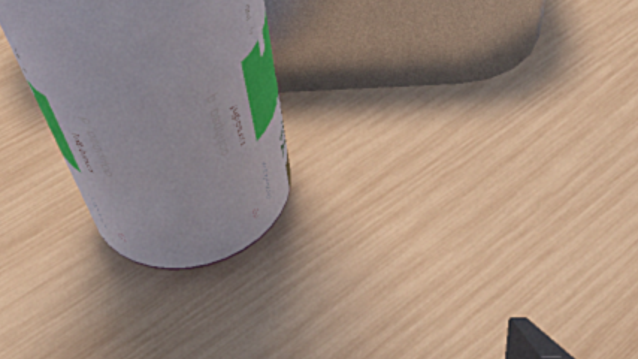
The actual distance between the point at x=411, y=347 and the can at pixel x=141, y=54 is close to 89 millimeters.
From the viewpoint of this photo, the point at x=66, y=247 is 202 millimeters away.
In the comparison between the point at x=0, y=192 and the can at pixel x=141, y=54, the closer to the camera is the can at pixel x=141, y=54.
By my estimate, the point at x=411, y=57 is 223 millimeters from the camera.
Seen from the camera, the point at x=169, y=105 lies at a depth of 150 millimeters.
The depth of the point at x=437, y=154 is 213 millimeters.
